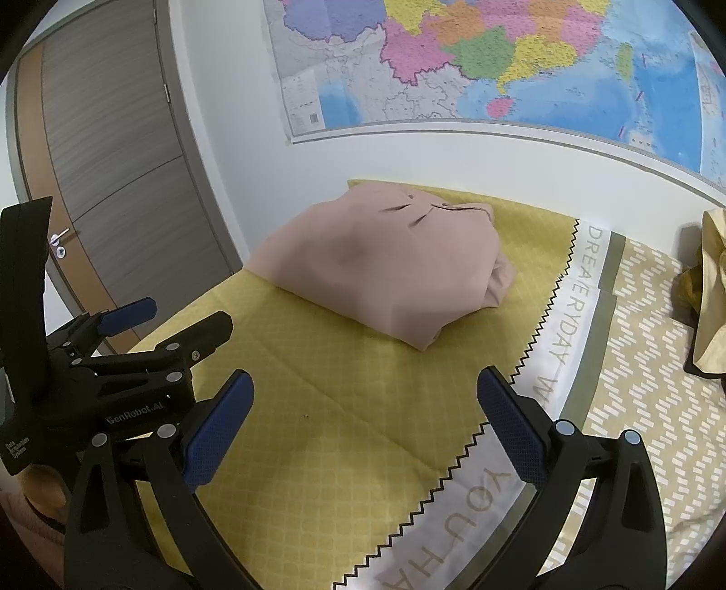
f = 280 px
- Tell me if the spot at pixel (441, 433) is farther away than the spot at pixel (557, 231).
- nope
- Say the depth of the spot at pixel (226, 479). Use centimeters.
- The spot at pixel (226, 479) is at a depth of 16.3 cm.
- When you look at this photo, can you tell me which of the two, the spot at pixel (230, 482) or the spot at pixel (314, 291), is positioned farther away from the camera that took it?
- Of the spot at pixel (230, 482) and the spot at pixel (314, 291), the more remote from the camera is the spot at pixel (314, 291).
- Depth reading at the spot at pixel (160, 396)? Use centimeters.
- From where the picture was taken, the spot at pixel (160, 396) is about 8.6 cm away.
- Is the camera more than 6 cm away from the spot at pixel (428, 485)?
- yep
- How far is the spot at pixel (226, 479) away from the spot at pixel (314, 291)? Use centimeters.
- As the crow flies, the spot at pixel (226, 479) to the spot at pixel (314, 291) is 19.4 cm.
